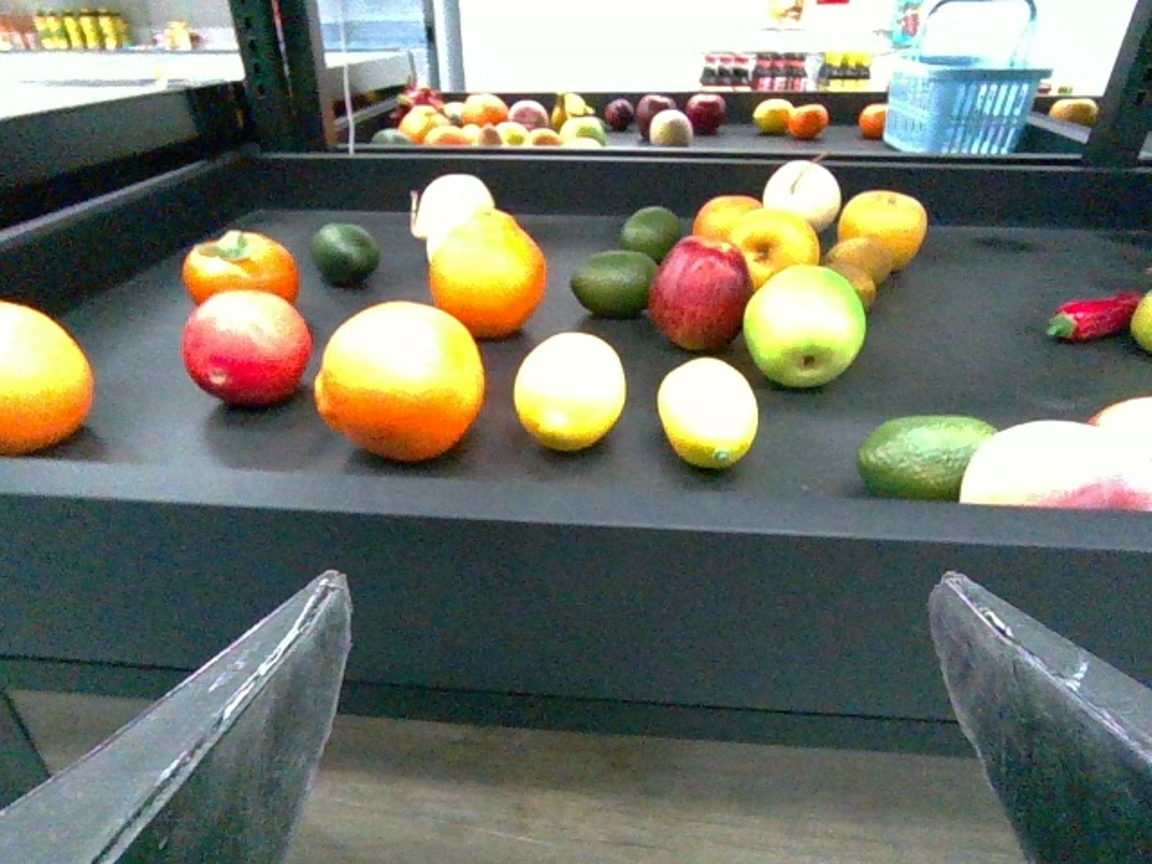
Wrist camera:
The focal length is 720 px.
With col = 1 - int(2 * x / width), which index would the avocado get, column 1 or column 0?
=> column 0
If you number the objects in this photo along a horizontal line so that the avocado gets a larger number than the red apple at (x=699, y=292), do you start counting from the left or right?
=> left
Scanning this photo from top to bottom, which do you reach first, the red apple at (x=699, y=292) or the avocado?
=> the red apple
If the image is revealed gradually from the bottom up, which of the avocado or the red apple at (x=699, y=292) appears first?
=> the avocado
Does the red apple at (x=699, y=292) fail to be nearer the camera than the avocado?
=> yes
